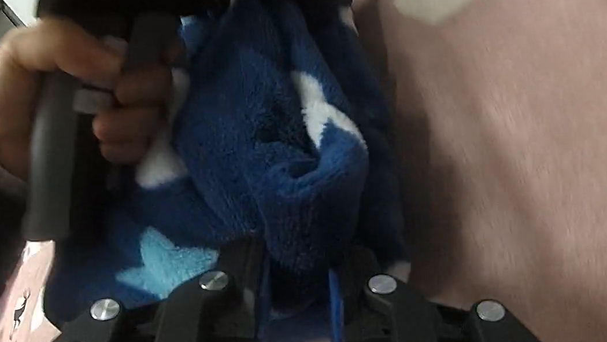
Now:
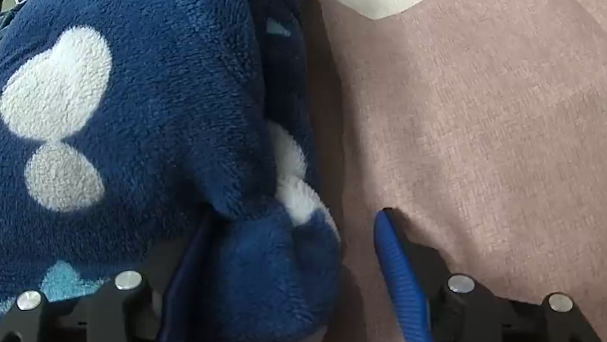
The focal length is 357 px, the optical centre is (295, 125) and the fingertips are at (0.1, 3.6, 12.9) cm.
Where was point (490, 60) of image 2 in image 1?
[531, 40]
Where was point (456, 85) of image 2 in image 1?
[505, 66]
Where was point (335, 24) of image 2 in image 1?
[398, 30]
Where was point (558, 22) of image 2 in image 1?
out of view
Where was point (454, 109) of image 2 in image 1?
[506, 87]
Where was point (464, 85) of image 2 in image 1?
[512, 65]
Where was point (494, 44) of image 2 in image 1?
[533, 25]
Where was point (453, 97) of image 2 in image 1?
[504, 78]
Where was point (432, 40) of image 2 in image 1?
[482, 32]
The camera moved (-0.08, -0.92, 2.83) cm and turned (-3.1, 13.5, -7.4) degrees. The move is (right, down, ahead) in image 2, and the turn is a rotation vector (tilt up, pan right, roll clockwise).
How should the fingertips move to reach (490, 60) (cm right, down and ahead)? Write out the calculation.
In image 1: (531, 40)
Lens distortion: too large to triangulate
Estimated depth ~ 14.2 cm
Right of the camera ~ 8.8 cm
Down from the camera ~ -2.9 cm
Offset = (right, down, depth) - fingertips = (8.8, -2.9, 14.2) - (0.1, 3.6, 12.9) = (8.7, -6.5, 1.3) cm
Between the fingers? no
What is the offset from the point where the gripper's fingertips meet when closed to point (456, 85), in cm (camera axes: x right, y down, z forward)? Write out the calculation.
In image 1: (505, 66)
Lens distortion: too large to triangulate
Estimated depth ~ 14.2 cm
Right of the camera ~ 6.9 cm
Down from the camera ~ -1.7 cm
Offset = (right, down, depth) - fingertips = (6.9, -1.7, 14.2) - (0.1, 3.6, 12.9) = (6.8, -5.3, 1.3) cm
Between the fingers? no
